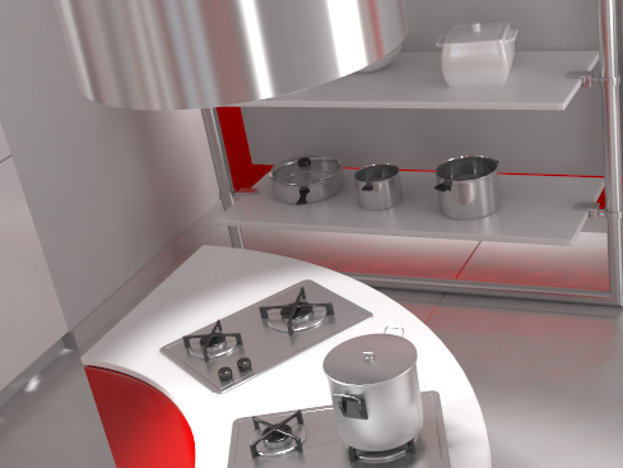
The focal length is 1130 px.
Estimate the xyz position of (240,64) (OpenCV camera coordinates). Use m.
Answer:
(-0.12, -0.28, 1.92)

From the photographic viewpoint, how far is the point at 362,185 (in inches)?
174

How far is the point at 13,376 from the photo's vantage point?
439 cm

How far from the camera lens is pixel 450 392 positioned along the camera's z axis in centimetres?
242

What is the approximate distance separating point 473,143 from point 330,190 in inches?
24.1

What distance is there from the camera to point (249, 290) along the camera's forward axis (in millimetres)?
3012

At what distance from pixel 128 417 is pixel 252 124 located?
2394 mm

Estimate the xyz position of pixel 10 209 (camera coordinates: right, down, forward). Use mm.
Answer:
(-1122, -86, 4353)

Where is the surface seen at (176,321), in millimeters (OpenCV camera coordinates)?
(-344, 226, 2920)

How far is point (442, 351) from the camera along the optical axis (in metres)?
2.58

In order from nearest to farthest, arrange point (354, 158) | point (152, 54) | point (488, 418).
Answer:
point (152, 54) → point (488, 418) → point (354, 158)

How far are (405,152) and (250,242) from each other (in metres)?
0.98

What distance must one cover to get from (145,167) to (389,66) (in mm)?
1304

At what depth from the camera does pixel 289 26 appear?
6.27ft

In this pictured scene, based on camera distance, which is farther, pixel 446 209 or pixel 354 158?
pixel 354 158

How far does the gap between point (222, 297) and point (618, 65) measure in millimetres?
1992

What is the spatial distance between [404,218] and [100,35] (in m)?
2.49

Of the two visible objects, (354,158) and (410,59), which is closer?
(410,59)

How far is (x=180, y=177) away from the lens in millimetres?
5343

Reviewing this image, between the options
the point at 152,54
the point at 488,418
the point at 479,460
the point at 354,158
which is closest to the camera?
the point at 152,54

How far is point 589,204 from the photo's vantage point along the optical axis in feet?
13.7

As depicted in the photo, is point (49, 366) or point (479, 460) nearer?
point (479, 460)

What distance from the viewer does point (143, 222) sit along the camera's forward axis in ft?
16.7
